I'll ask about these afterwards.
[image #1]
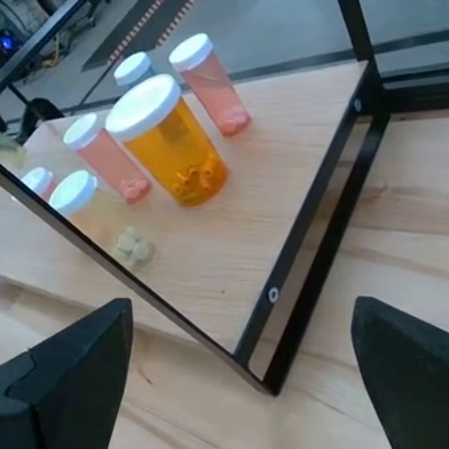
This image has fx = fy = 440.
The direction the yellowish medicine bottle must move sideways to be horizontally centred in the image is right.
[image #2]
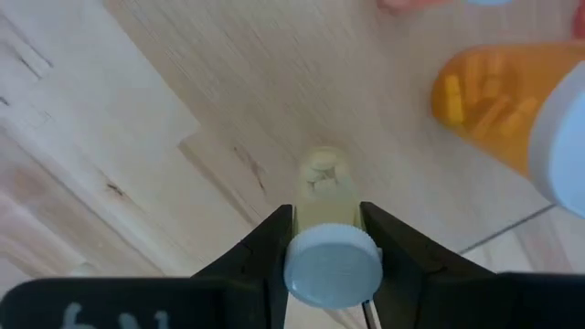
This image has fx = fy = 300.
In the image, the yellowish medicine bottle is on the right.
